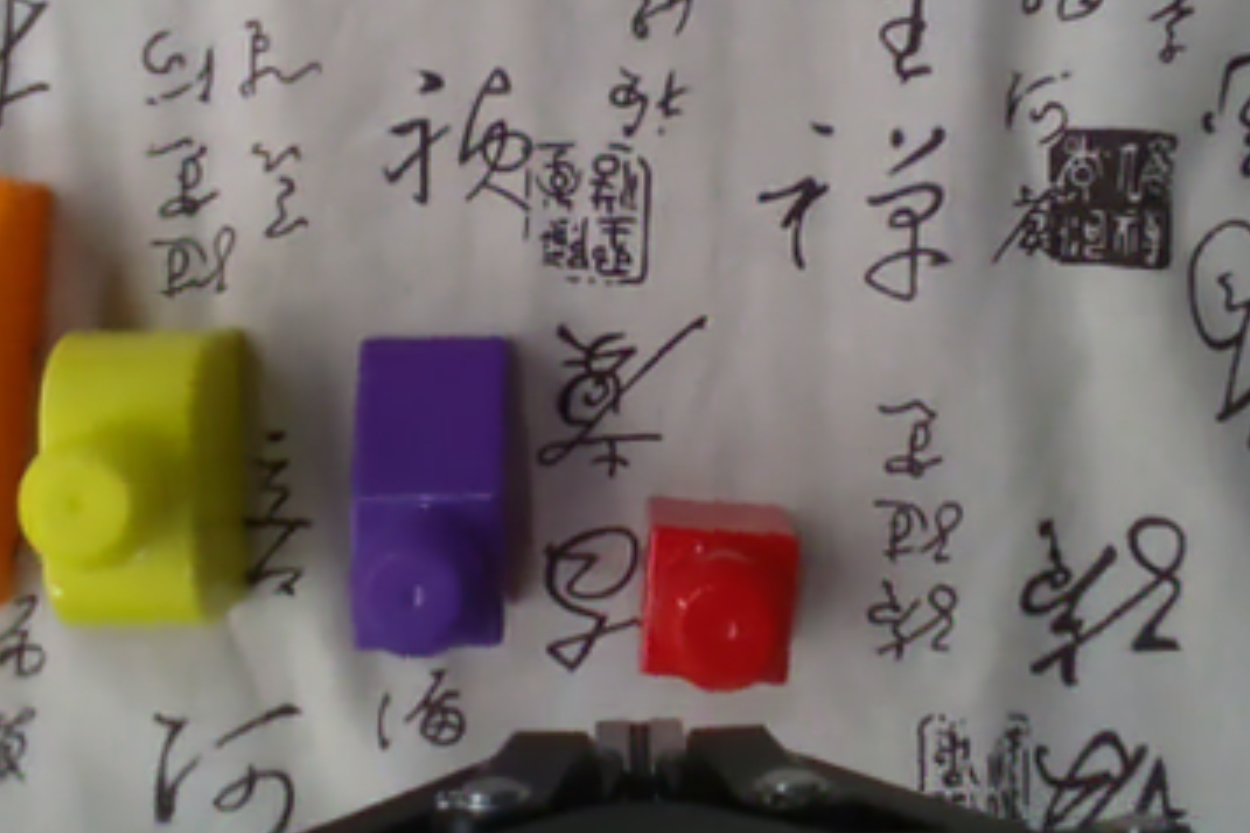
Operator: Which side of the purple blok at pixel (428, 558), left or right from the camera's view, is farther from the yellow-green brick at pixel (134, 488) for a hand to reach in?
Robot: Right
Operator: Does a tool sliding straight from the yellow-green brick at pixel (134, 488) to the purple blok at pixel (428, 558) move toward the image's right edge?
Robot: Yes
